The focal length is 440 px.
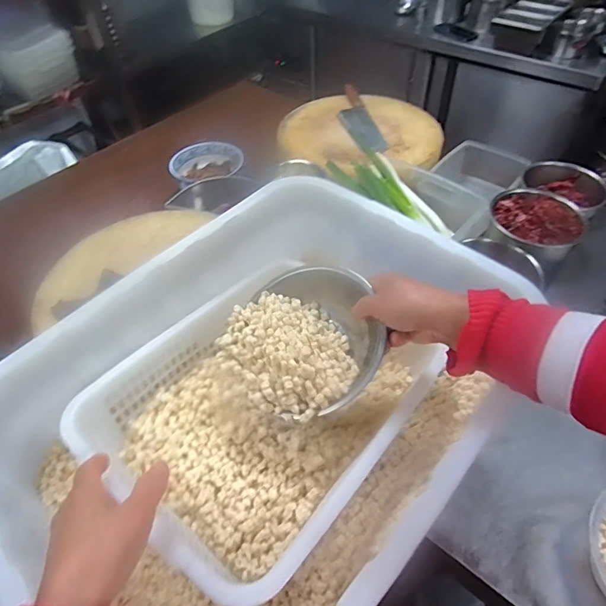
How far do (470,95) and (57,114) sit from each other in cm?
212.9

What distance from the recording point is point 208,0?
95.50 inches

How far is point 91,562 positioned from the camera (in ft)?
0.868

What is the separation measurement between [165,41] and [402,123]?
6.192 ft

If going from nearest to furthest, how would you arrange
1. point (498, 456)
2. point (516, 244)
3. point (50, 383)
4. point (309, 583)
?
point (309, 583), point (50, 383), point (498, 456), point (516, 244)

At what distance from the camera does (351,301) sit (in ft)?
1.529

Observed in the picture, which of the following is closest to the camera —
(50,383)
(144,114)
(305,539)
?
(305,539)

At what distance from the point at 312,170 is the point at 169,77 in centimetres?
193.1

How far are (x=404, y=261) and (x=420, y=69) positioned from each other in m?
1.679

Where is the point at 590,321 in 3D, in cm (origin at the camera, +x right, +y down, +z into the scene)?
(21.2, 1.3, 32.5)

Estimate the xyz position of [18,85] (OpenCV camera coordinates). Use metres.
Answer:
(-1.258, -0.962, 1.943)

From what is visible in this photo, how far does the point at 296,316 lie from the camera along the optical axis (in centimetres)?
46.4

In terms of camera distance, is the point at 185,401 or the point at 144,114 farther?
the point at 144,114

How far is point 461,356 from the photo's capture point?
1.201 ft

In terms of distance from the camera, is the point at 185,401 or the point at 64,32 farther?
the point at 64,32

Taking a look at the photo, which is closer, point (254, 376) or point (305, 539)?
point (305, 539)

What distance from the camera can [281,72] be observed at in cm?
236.7

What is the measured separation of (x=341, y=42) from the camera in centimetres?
201.8

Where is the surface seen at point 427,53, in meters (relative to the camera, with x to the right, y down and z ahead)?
(0.515, -1.031, 1.811)

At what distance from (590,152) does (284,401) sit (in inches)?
78.30

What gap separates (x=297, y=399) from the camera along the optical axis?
0.412 m

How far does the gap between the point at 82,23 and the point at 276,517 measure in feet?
7.625

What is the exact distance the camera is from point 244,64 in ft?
8.032
